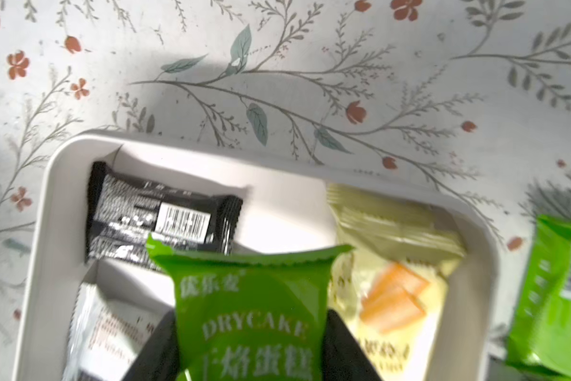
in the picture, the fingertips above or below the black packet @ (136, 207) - Below.
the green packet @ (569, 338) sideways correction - Right by 6 in.
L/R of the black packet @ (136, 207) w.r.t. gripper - Left.
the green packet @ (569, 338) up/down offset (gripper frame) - Down by 2 in.
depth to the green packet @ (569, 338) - 6 in.
